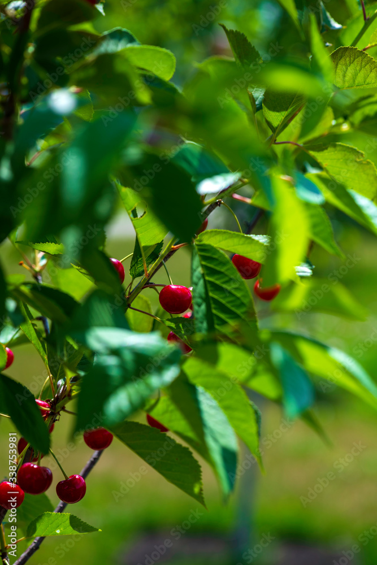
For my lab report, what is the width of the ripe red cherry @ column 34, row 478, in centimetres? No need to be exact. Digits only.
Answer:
2
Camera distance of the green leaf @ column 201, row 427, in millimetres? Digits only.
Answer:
346
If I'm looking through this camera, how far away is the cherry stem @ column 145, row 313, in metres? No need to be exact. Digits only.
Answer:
0.44
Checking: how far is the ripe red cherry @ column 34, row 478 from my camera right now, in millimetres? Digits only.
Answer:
499
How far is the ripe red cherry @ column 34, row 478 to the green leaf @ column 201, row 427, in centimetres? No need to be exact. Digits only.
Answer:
19
